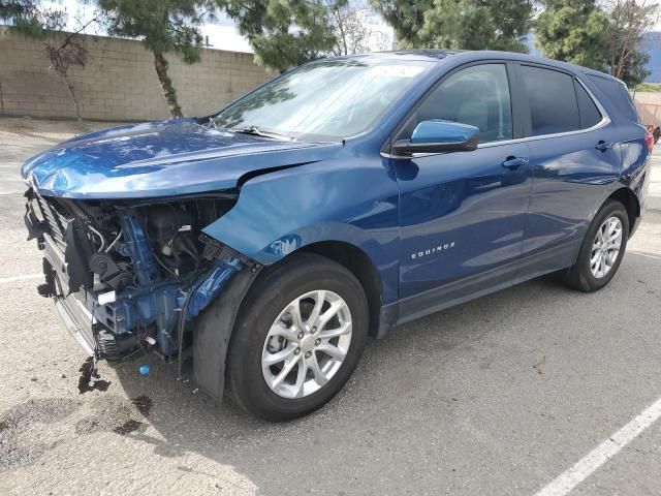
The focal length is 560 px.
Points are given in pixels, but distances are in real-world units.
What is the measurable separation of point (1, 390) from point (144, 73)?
19.5 m

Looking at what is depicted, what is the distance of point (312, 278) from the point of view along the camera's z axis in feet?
8.76

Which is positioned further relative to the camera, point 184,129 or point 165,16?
point 165,16

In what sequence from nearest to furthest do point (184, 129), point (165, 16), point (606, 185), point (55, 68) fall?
point (184, 129)
point (606, 185)
point (165, 16)
point (55, 68)

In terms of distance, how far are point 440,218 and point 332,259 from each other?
2.34ft

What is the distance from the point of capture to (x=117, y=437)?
2662 mm

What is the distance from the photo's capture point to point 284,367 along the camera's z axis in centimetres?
273

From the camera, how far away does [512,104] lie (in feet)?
12.2

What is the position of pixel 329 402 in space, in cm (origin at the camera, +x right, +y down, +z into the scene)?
(0, 84, 302)

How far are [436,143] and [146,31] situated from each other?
13.6 meters

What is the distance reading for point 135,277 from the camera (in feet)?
8.09

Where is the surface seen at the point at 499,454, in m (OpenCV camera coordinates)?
(0.80, 0.98, 2.65)

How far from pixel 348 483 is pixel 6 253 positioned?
4.26 m

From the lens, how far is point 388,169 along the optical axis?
292cm

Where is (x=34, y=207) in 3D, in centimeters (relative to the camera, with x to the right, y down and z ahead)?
(-166, -23, 311)

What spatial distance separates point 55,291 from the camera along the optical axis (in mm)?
3246

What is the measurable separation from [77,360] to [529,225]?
302 cm

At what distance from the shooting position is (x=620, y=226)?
4863 millimetres

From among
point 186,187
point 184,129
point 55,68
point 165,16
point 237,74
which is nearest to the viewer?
point 186,187

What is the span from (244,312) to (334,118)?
4.25ft

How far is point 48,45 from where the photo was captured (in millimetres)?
16438

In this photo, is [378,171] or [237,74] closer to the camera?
[378,171]
